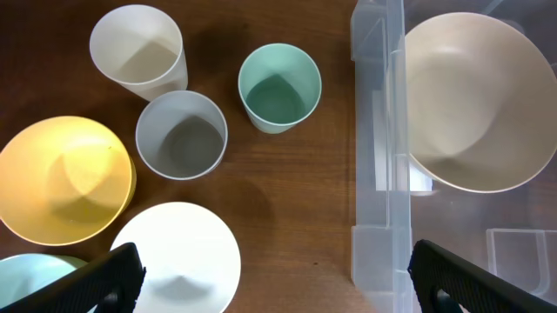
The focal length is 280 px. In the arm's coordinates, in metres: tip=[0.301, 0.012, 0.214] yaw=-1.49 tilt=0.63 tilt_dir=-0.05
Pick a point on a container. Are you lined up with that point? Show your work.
Container: at (496, 227)
Spot straight below the gripper: (258, 221)
Error right in the image ≈ 0.294 m
Error up in the image ≈ -0.007 m
Image right, in the arm's axes = (cos(yaw), sin(yaw)) = (cos(-1.49), sin(-1.49)) = (0.081, -0.997)
Image up, in the arm's axes = (-sin(yaw), cos(yaw)) = (0.997, 0.081)
Move = error right · image right + error up · image up = 0.294 · (0.081, -0.997) + (-0.007) · (0.997, 0.081) = (0.017, -0.294) m
New position = tip + move = (0.301, 0.012) + (0.017, -0.294) = (0.318, -0.282) m
Distance to move = √(0.017² + (-0.294)²) = 0.294 m
Lined up (within 0.02 m)? 0.294 ≥ 0.02, so no
